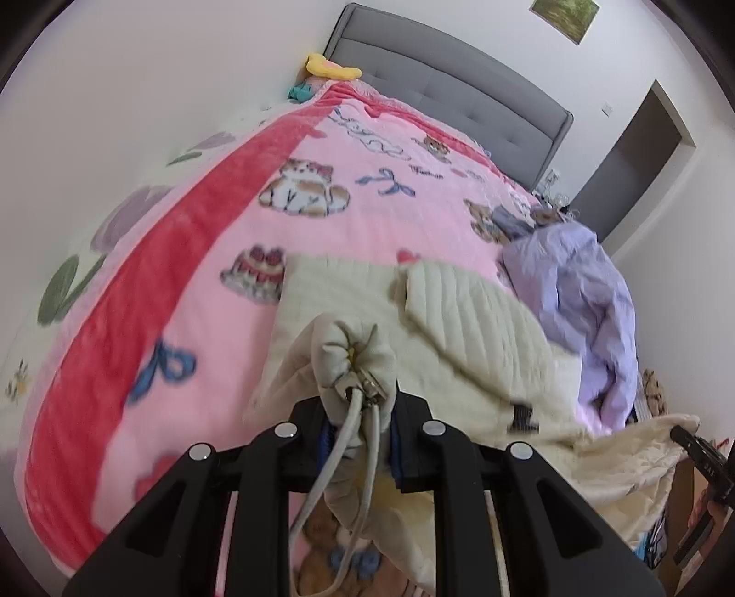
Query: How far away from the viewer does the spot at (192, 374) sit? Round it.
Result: The distance between the camera and the spot at (192, 374) comes out to 28 centimetres.
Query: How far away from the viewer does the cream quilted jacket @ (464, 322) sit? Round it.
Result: The distance between the camera and the cream quilted jacket @ (464, 322) comes out to 37 centimetres.
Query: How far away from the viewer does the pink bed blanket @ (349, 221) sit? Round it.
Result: The distance between the camera and the pink bed blanket @ (349, 221) comes out to 54 centimetres.
